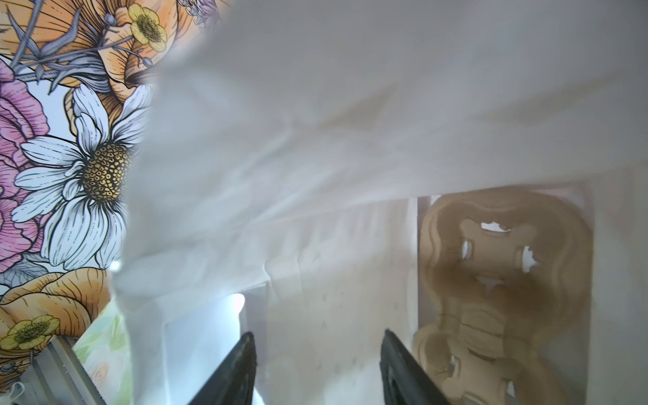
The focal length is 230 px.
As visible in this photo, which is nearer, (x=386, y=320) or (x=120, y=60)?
(x=386, y=320)

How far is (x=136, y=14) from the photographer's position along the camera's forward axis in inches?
15.24

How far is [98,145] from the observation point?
385mm

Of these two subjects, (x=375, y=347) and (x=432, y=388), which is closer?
(x=432, y=388)

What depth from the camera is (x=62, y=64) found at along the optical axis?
33.0 centimetres

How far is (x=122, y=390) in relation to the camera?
0.360 metres

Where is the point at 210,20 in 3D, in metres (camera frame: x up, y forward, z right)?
(0.390, 0.496, -0.235)

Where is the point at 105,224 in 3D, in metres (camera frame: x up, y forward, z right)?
(-0.021, 0.418, -0.393)

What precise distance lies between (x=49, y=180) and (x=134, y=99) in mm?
178

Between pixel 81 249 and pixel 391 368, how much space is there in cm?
54.5

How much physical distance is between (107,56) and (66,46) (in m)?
0.047

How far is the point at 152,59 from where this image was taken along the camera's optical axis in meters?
0.421

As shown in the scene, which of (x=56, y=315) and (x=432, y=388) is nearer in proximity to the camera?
(x=432, y=388)

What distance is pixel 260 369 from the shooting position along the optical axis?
0.114 meters

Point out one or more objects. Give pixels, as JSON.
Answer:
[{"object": "bag", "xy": [315, 139]}, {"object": "brown pulp carrier", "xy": [501, 263]}]

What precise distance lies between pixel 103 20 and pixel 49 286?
0.410 m

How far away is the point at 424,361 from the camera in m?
0.143

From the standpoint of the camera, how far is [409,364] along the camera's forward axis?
0.234 feet
